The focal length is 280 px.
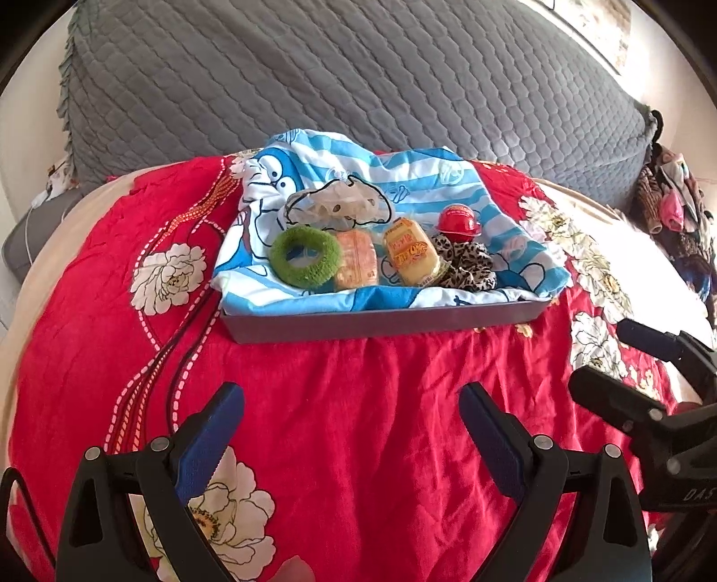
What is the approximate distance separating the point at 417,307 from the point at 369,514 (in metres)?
0.15

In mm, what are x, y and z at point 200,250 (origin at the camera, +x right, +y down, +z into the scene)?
(-164, -61, 257)

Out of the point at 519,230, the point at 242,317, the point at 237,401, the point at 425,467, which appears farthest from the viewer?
the point at 519,230

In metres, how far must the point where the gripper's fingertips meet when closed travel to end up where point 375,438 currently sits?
0.07

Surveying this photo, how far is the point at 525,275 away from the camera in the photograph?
9.33 inches

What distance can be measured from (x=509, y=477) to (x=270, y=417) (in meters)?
0.16

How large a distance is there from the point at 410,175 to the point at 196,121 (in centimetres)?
45.3

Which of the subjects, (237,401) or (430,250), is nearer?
(237,401)

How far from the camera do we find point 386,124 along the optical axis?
1.624 feet

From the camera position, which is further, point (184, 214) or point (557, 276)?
point (184, 214)

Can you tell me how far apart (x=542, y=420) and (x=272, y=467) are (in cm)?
21.3

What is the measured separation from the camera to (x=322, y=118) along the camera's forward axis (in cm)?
46.8

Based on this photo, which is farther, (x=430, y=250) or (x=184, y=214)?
(x=184, y=214)

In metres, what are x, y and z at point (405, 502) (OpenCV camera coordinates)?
(0.033, 0.127, 0.144)

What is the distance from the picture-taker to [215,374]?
0.19 meters

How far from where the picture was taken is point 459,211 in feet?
0.88

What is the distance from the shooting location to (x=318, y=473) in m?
0.16

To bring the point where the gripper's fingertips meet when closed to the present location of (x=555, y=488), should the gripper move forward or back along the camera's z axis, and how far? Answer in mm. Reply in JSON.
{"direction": "back", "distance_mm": 85}

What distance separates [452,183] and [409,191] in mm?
60

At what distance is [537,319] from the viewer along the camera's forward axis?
0.805 ft

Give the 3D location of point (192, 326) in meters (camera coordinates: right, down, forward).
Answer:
(-0.139, 0.017, 0.208)

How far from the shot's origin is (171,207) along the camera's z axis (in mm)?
292

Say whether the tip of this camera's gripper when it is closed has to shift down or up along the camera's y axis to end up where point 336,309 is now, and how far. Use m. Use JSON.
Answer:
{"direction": "up", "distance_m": 0.033}

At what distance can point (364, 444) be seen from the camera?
17.2 centimetres

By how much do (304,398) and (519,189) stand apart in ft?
1.67

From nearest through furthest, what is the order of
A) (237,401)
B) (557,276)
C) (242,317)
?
1. (237,401)
2. (242,317)
3. (557,276)

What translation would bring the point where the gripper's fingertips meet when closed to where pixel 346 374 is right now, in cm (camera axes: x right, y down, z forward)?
(-0.6, 1.6, 7.6)
